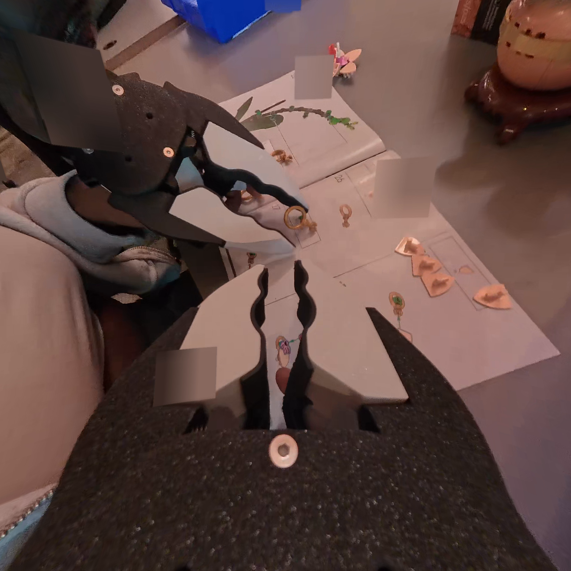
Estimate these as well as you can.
| pixel column 147, row 188 camera depth | 149 millimetres |
| depth at pixel column 233, row 72 | 355 millimetres |
| pixel column 244, row 257 depth value | 216 millimetres |
| farther one between pixel column 291, row 555 and pixel column 538, row 471 | Pixel column 538, row 471 |
